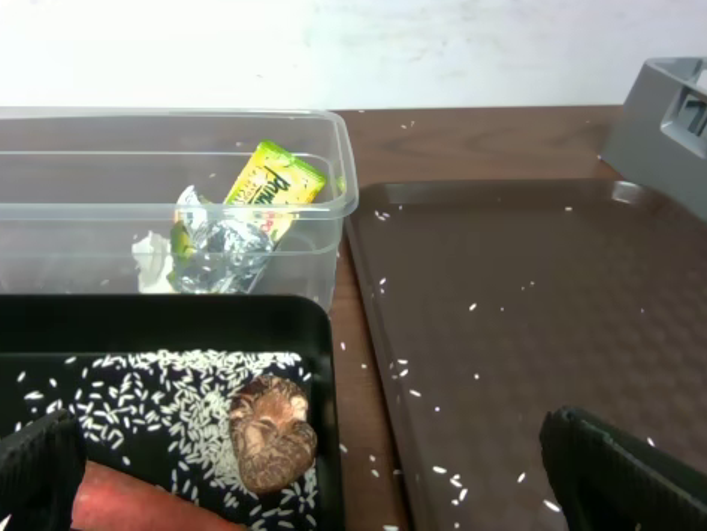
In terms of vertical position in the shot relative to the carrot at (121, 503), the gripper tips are further up.
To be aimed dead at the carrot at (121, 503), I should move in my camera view down.
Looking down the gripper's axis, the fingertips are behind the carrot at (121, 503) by 6.6 cm.
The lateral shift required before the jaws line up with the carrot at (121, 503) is 8.1 cm to the left.
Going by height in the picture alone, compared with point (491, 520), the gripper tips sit higher.
